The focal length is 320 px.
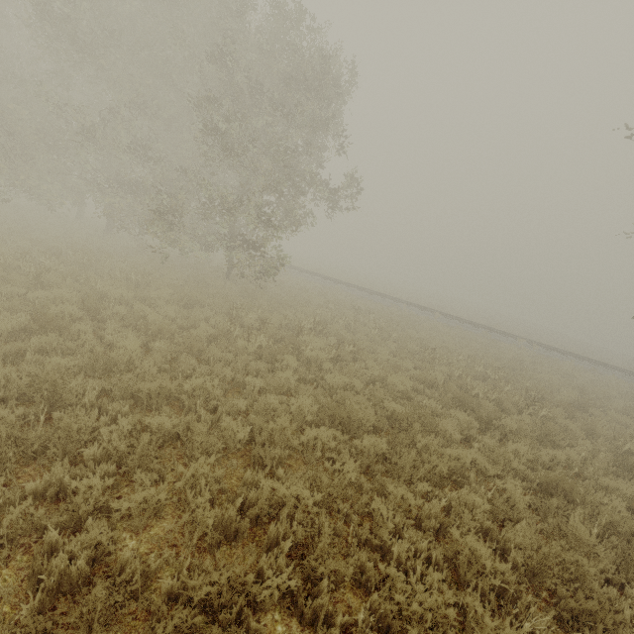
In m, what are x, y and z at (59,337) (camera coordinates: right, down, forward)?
(-4.93, 0.39, 6.08)

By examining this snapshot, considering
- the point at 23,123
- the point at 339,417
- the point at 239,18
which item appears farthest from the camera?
the point at 23,123

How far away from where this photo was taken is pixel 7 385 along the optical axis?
474 cm

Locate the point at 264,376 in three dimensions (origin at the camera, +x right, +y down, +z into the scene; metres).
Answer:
(-1.23, 1.42, 7.51)

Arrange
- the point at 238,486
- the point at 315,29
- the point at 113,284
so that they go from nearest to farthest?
the point at 238,486 → the point at 113,284 → the point at 315,29

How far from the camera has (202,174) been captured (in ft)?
53.0

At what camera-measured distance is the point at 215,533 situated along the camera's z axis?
11.4ft

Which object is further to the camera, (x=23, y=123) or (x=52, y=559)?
(x=23, y=123)

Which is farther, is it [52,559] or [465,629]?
[465,629]

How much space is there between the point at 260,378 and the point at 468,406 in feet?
20.2

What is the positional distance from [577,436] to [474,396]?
9.39ft

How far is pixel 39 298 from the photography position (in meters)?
8.16

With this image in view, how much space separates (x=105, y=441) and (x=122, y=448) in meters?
0.43

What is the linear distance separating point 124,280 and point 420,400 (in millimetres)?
10599

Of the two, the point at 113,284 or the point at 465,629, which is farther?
the point at 113,284

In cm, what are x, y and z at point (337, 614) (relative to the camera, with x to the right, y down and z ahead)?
(20, 288, 307)

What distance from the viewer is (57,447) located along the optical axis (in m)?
4.00

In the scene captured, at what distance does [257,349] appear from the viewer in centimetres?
914

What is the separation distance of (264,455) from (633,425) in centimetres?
1414

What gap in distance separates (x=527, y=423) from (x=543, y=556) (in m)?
4.68

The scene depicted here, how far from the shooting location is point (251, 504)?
410 centimetres

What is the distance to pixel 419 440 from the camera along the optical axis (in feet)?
20.6

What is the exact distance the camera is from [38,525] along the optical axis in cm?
322
